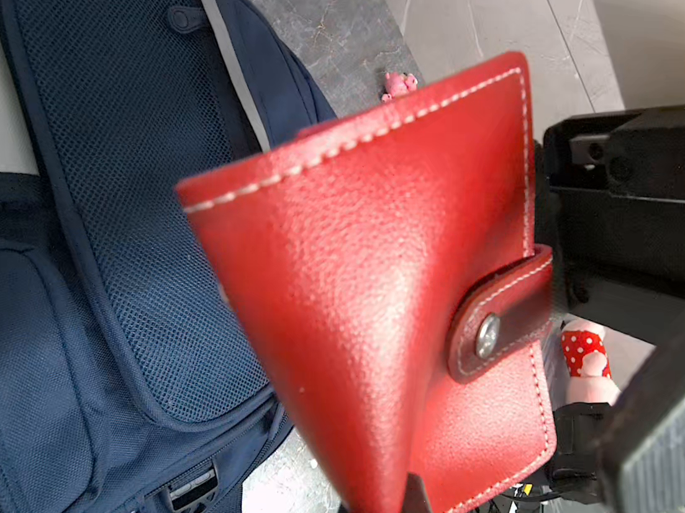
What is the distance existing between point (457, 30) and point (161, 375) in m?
0.606

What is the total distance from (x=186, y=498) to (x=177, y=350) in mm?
95

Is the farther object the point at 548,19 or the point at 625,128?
the point at 548,19

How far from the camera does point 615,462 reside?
0.198ft

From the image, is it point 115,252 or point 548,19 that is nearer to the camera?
point 115,252

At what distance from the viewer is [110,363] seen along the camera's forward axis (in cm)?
19.7

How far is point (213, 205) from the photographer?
65mm

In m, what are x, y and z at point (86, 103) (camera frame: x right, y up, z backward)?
(-0.113, 0.063, -0.202)

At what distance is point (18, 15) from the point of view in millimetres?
197

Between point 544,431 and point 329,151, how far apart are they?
0.098m

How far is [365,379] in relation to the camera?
0.079 m

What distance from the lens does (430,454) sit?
10.1cm

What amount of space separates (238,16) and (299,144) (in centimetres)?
24.3

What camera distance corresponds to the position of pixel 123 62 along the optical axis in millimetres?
217

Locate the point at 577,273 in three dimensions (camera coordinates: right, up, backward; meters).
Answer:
(0.080, -0.006, -0.134)

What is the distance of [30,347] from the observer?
17.4cm

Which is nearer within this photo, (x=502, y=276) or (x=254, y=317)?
(x=254, y=317)
